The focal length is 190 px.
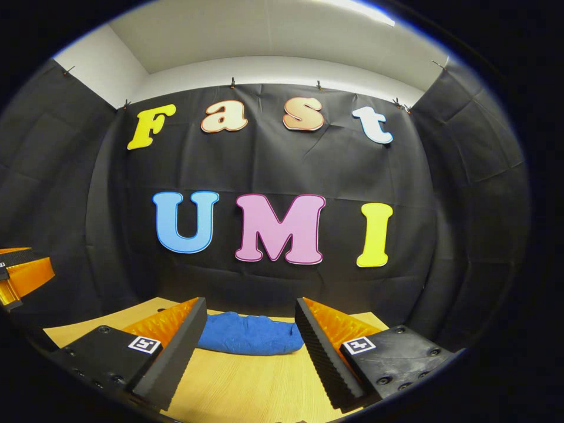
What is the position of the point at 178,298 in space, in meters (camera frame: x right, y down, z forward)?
(-0.494, 0.497, 0.735)

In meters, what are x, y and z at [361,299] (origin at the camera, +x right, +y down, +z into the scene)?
(0.389, 0.449, 0.729)

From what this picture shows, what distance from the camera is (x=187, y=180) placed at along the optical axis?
76.4 centimetres

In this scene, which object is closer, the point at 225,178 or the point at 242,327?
the point at 242,327

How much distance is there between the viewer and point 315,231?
732 mm

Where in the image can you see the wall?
(46, 175)

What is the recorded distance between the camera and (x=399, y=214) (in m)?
0.759

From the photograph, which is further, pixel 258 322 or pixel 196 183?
pixel 196 183

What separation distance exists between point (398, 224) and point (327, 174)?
419 millimetres

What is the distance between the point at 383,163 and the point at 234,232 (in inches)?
31.02

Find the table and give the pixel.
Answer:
(245, 388)

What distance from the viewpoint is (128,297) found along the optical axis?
686 mm

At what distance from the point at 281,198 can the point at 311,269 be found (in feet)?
1.146

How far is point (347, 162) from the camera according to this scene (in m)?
0.793

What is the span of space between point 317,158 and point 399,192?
437 millimetres

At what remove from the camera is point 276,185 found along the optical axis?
0.760 m

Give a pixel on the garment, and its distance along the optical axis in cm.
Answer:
(249, 333), 54.8 cm

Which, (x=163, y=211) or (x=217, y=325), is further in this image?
(x=163, y=211)

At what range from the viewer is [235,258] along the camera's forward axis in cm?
74.1

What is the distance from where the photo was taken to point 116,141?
0.703 metres
